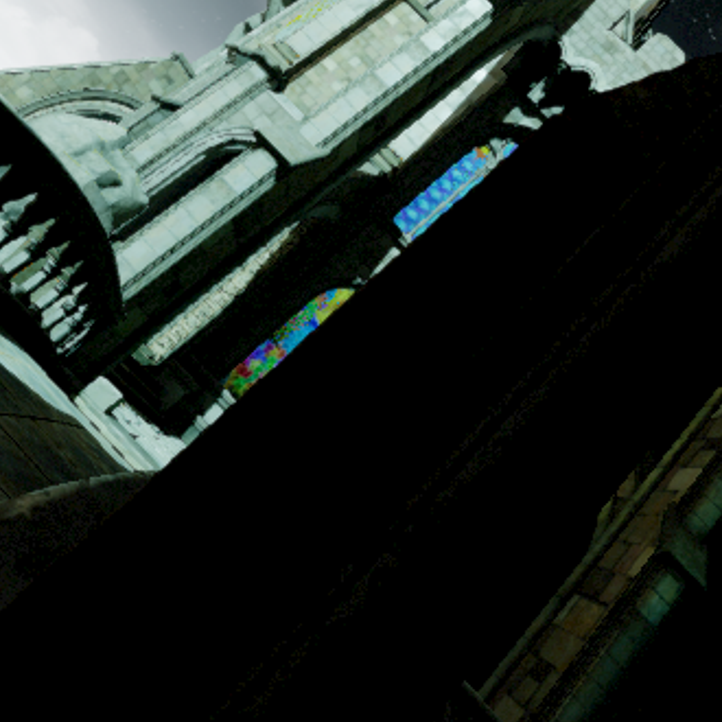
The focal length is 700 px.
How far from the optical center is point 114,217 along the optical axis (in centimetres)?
1768

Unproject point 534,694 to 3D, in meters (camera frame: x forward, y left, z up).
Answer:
(12.16, -2.94, -5.38)

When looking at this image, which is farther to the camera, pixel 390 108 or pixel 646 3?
pixel 646 3

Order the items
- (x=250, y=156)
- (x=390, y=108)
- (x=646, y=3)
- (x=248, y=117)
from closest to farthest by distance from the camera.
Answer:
(x=250, y=156) → (x=390, y=108) → (x=248, y=117) → (x=646, y=3)

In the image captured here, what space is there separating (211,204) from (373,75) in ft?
13.8

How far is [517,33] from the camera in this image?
15872mm

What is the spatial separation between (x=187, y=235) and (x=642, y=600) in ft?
31.9

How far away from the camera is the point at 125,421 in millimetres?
12805

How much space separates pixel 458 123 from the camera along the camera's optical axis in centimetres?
1934

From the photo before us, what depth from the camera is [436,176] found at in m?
19.4

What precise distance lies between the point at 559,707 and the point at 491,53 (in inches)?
524

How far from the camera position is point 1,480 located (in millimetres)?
4757

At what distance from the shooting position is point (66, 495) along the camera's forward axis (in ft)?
14.6

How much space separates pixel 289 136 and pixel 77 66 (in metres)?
14.9

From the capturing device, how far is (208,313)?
17392mm

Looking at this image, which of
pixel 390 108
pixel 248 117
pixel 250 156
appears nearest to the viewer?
pixel 250 156

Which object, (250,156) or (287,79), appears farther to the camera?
(287,79)

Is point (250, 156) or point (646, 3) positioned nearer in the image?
point (250, 156)

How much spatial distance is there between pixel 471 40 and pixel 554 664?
1210 cm

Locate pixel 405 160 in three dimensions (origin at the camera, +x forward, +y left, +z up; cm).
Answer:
(1863, -126, 558)

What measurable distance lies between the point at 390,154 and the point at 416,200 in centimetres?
171

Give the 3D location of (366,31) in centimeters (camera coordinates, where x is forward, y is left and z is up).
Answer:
(1970, -17, 983)

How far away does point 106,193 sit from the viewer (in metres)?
17.3
